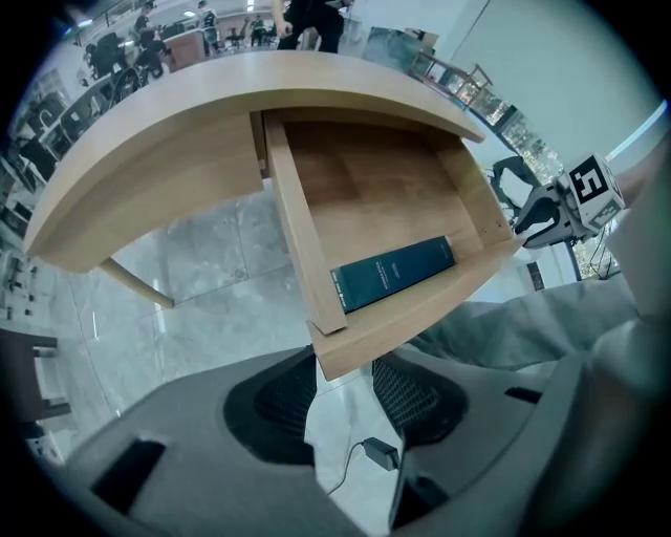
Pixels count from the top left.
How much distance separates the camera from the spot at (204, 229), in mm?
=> approx. 452mm
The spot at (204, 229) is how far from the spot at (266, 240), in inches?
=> approx. 9.6in
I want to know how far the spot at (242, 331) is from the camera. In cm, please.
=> approx. 38.8cm
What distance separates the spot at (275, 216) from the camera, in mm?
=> approx. 527mm
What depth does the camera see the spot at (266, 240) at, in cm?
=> approx. 49.0cm
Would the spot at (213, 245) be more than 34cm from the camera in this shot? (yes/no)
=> yes
